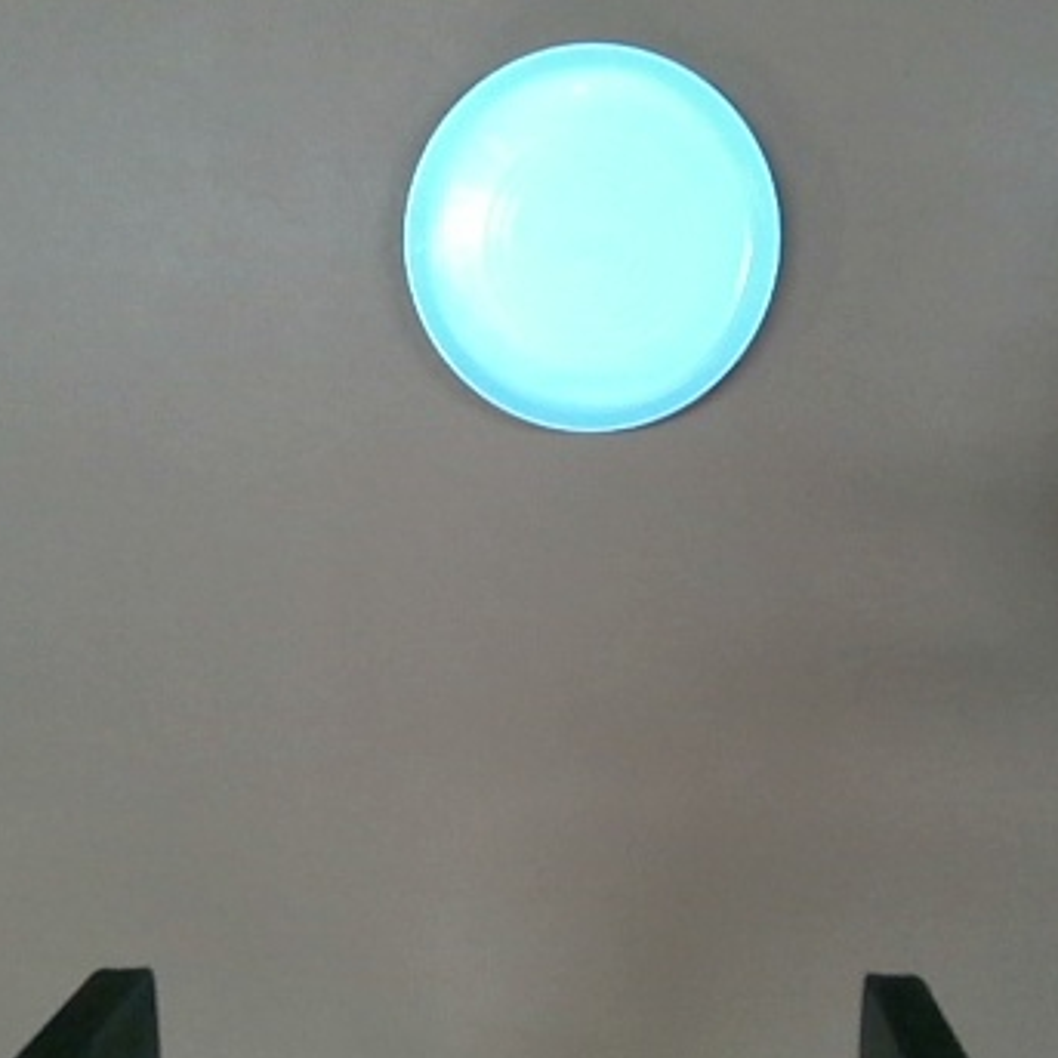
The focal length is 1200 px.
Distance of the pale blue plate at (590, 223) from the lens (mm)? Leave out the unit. 597
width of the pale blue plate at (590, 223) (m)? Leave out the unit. 0.185
